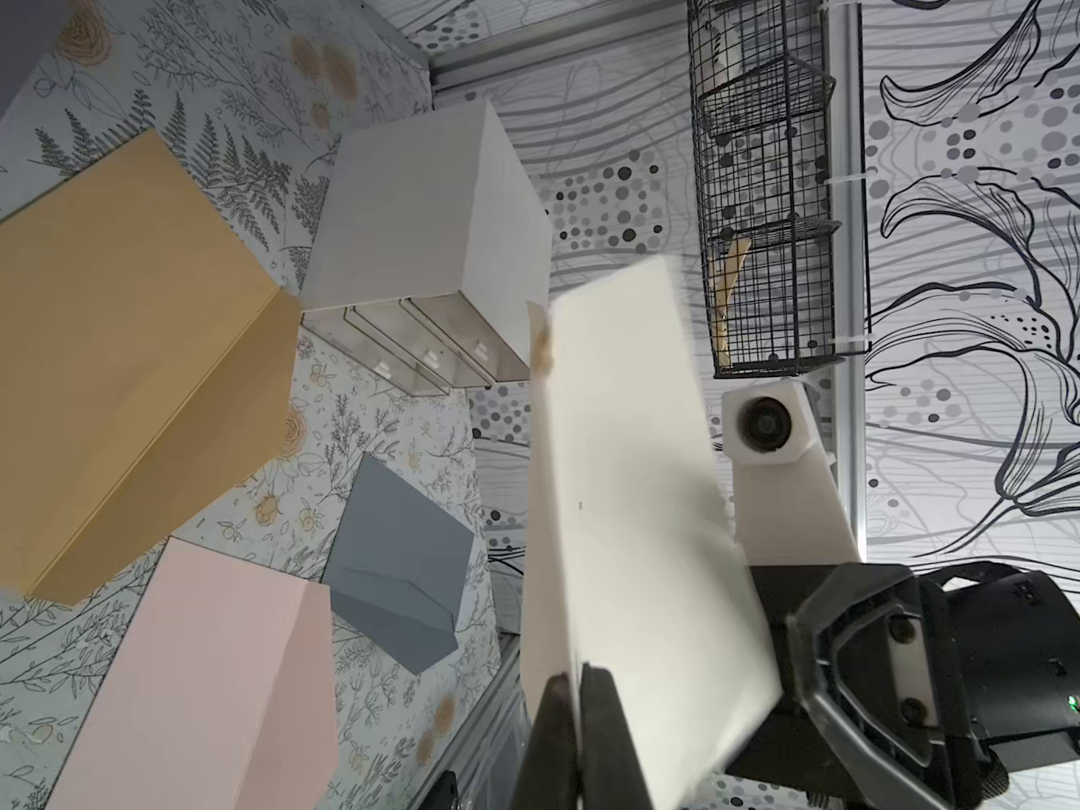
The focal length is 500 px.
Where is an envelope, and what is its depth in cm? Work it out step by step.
Location: (397, 562)
Opposite edges: (353, 627), (443, 508)
Apparent size = sqrt((443 - 353)^2 + (627 - 508)^2) = 149 px
True size: about 15.2 cm
Depth = focal length * true size / apparent size = 500 * 15.2 / 149 = 51.0 cm
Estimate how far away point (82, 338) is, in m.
0.259
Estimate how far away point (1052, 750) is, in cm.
20.5
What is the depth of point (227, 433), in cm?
31.0
